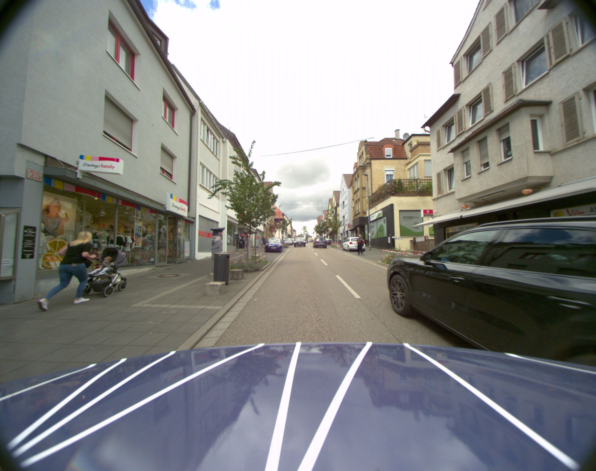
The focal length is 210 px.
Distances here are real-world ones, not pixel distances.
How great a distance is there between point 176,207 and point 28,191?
5.60m

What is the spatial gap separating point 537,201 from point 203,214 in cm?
1614

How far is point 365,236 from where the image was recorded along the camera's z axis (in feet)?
102

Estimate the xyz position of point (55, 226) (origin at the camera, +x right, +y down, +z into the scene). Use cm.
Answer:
(-750, -34, 644)

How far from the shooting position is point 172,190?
11.2 meters

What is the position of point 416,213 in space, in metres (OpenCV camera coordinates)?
(11.51, -2.37, 20.51)

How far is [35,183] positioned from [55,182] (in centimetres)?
34

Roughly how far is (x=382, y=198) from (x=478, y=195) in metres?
13.1

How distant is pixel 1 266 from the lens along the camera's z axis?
14.7 feet

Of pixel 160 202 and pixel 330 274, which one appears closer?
pixel 330 274

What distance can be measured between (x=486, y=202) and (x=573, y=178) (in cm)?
295

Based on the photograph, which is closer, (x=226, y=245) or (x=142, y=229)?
(x=142, y=229)

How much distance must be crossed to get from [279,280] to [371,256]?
11.0 metres

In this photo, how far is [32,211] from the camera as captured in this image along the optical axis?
4876 millimetres

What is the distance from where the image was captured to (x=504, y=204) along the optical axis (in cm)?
900

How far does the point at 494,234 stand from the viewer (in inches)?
382

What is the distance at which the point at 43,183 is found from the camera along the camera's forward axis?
5.12 meters

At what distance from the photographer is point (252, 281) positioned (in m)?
7.95

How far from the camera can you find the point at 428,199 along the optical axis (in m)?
20.6

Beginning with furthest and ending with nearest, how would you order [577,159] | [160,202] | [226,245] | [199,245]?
[226,245] > [199,245] > [160,202] > [577,159]

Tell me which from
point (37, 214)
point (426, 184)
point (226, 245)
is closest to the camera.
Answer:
point (37, 214)

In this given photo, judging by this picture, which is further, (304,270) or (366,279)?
(304,270)

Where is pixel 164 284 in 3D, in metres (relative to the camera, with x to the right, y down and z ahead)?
(-4.57, 1.59, 7.11)
